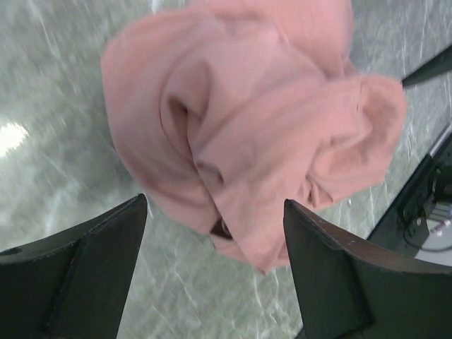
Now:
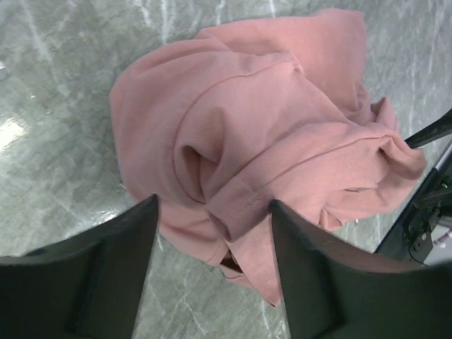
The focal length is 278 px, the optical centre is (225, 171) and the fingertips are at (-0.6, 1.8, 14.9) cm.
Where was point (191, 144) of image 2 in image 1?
[177, 94]
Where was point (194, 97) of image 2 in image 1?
[181, 54]
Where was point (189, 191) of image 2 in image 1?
[176, 145]
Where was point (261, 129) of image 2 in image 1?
[246, 82]
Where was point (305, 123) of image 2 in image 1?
[289, 79]
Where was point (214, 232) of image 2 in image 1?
[203, 197]
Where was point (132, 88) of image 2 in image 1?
[122, 51]
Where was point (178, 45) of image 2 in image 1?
[167, 14]
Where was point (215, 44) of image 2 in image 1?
[203, 14]
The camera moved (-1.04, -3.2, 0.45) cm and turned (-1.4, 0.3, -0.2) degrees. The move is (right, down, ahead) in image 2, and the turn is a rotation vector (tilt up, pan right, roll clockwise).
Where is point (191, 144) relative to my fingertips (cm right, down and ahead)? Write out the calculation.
In image 1: (177, 94)
Lens distortion: small
Corrected for the turn = (177, 94) rotated by (1.4, -0.3, 0.2) degrees = (175, 86)
Parallax in y = 86 - 144 = -58 px
Pixels from centre = 86 - 171 = -85 px
Depth = (focal length * move down - pixels from centre * move ahead) / parallax = (278 * (-3.2) - (-85) * 0.45) / (-58) = (-889.6 - (-38.25)) / (-58) = -851.35 / (-58) = 14.7 cm
Right of the camera = (x - centre x) * depth / focal length = (191 - 225) * 14.7 / 278 = -1.8 cm
Down from the camera = (y - centre y) * depth / focal length = (144 - 171) * 14.7 / 278 = -1.4 cm
Offset = (right, down, depth) - fingertips = (-1.8, -1.4, 14.7) - (-0.6, 1.8, 14.9) = (-1.2, -3.2, -0.2) cm
Is that point where the fingertips would close? no
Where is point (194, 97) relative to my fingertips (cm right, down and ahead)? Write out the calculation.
In image 1: (181, 54)
Lens distortion: small
Corrected for the turn = (181, 54) rotated by (1.4, -0.3, 0.2) degrees = (179, 46)
Parallax in y = 46 - 97 = -51 px
Pixels from centre = 46 - 171 = -125 px
Depth = (focal length * move down - pixels from centre * move ahead) / parallax = (278 * (-3.2) - (-125) * 0.45) / (-51) = (-889.6 - (-56.25)) / (-51) = -833.35 / (-51) = 16.3 cm
Right of the camera = (x - centre x) * depth / focal length = (194 - 225) * 16.3 / 278 = -1.8 cm
Down from the camera = (y - centre y) * depth / focal length = (97 - 171) * 16.3 / 278 = -4.3 cm
Offset = (right, down, depth) - fingertips = (-1.8, -4.3, 16.3) - (-0.6, 1.8, 14.9) = (-1.2, -6.1, 1.4) cm
Is that point where the fingertips would close? no
